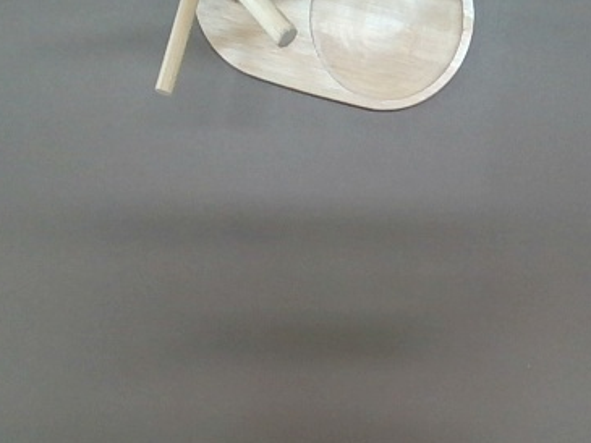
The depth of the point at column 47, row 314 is 56.4cm.
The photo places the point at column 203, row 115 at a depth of 52.5cm.
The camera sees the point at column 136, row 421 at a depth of 58.1cm.
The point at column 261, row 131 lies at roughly 52.5cm from the camera.
